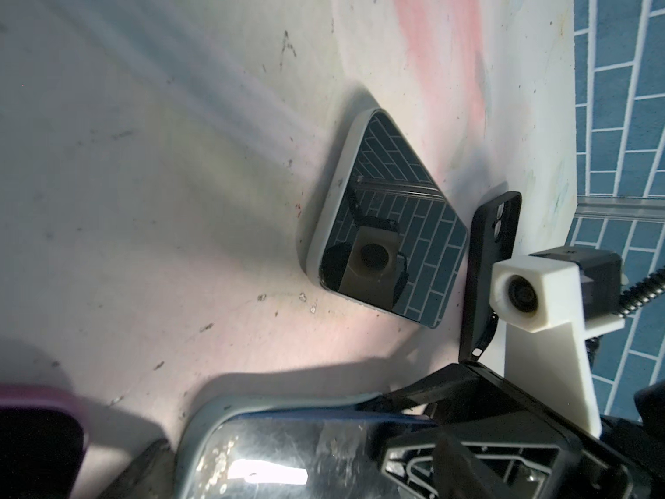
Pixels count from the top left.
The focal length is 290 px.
1. closer one? point x=61, y=393 / point x=409, y=234
Format: JSON
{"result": "point x=61, y=393"}
2. Farther one, point x=184, y=414 or point x=54, y=154? Format: JSON
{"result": "point x=184, y=414"}
3. What's the spatial distance between point x=107, y=224 and point x=650, y=310 in cm? Format: JSON
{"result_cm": 85.5}
4. Looking at this photo, what's the depth of point x=107, y=224 in cm? Format: JSON
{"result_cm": 6.8}
5. Would point x=219, y=476 be farther from the viewpoint than point x=650, y=310? Format: JSON
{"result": false}
